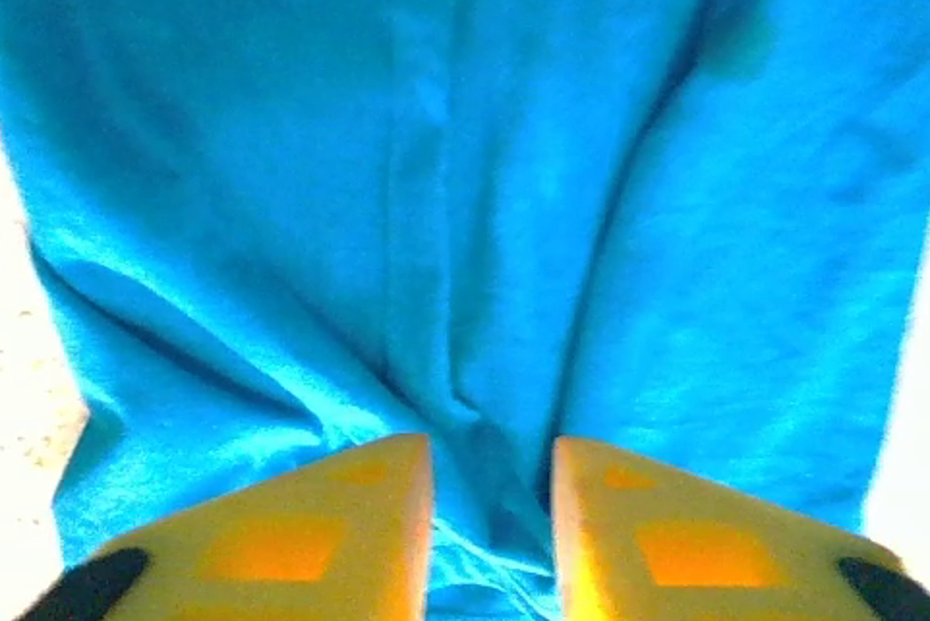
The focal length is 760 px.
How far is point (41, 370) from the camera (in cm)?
17.5
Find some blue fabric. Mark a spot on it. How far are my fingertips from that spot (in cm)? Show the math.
Where the fingertips would meet: at (491, 476), depth ≈ 9.3 cm
Blue fabric: at (484, 95), depth ≈ 17.8 cm
Forward = object depth - fingertip depth = 17.8 - 9.3 = 8.5 cm
Right of the fingertips ≈ -0.1 cm
Down from the fingertips ≈ -5.9 cm
Distance = √(forward² + right² + down²) = √(8.5² + (-0.1)² + (-5.9)²) = 10.3 cm
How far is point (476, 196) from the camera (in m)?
0.183
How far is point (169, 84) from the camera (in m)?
0.164
